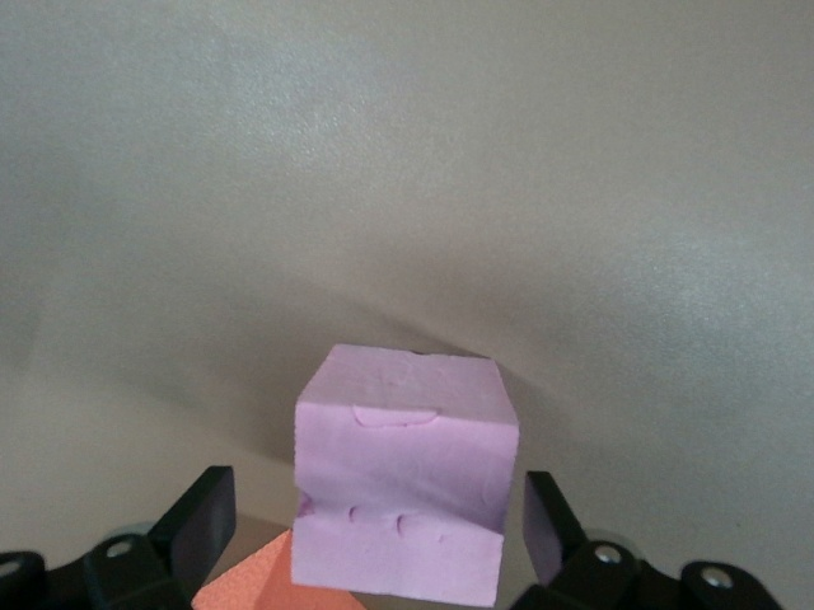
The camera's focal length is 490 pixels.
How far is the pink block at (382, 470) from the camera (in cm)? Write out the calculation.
Physical size: about 6.1 cm
Edges: (295, 461), (509, 485)
Size in pixels = sqrt((509 - 295)^2 + (485 - 461)^2) = 215 px
Depth = focal length * physical size / size in pixels = 490 * 6.1 / 215 = 13.9 cm
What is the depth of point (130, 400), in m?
0.206
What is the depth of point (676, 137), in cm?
17.0
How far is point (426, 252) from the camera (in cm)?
18.4
